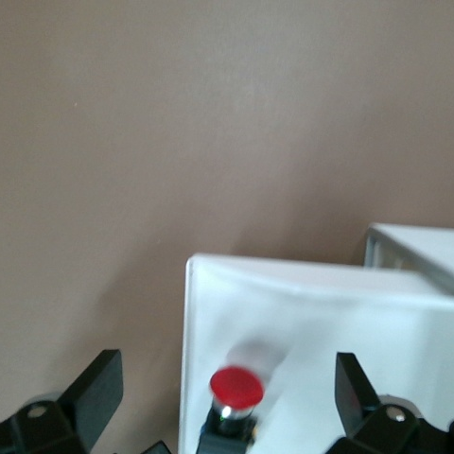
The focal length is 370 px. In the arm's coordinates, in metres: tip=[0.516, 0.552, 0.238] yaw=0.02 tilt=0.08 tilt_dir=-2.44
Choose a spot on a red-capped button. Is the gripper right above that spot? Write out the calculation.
Red-capped button: at (237, 388)
Going straight down, the gripper lands at: (247, 291)
Offset right in the picture ≈ -0.007 m
Offset up in the picture ≈ -0.067 m
Picture right, in the arm's axes = (cos(yaw), sin(yaw)) = (cos(0.02), sin(0.02)) = (1.000, 0.020)
Picture up, in the arm's axes = (-sin(yaw), cos(yaw)) = (-0.020, 1.000)
Move = offset right × picture right + offset up × picture up = -0.007 × (1.000, 0.020) + (-0.067) × (-0.020, 1.000) = (-0.006, -0.067) m
Target = tip + move = (0.516, 0.552) + (-0.006, -0.067) = (0.510, 0.485) m
Distance to move = √((-0.006)² + (-0.067)²) = 0.067 m
Lined up (within 0.02 m)? 0.067 ≥ 0.02, so no
